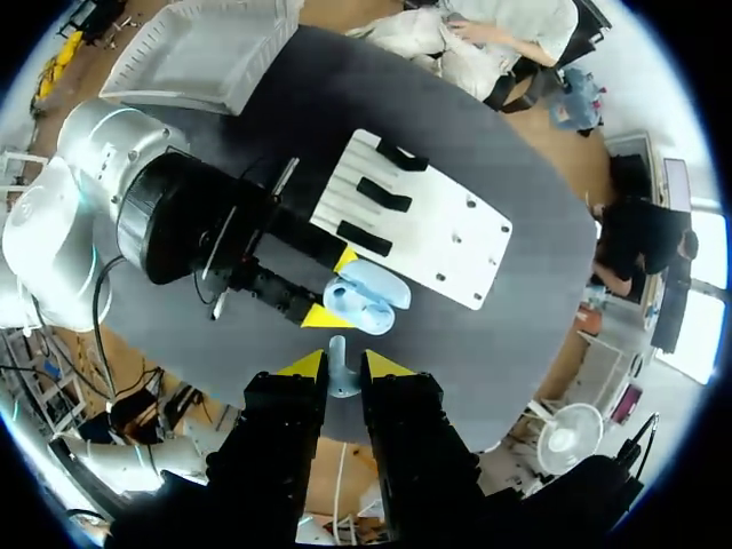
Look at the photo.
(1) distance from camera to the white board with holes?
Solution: about 33.4cm
